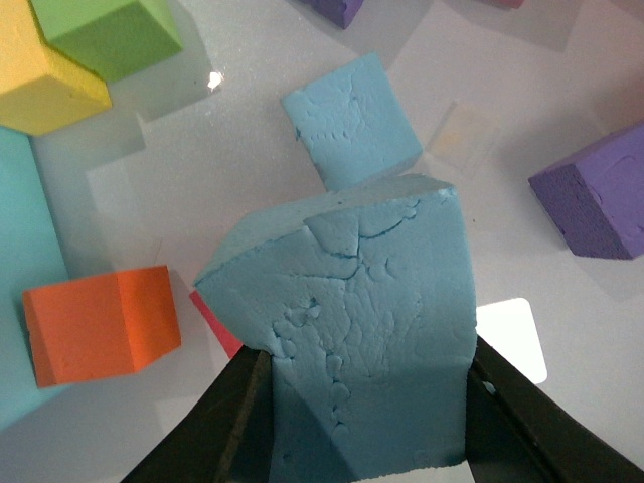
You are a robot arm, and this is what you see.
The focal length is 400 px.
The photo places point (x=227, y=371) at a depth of three inches.
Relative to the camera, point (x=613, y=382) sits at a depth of ten inches.
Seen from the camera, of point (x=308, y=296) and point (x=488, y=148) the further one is point (x=488, y=148).
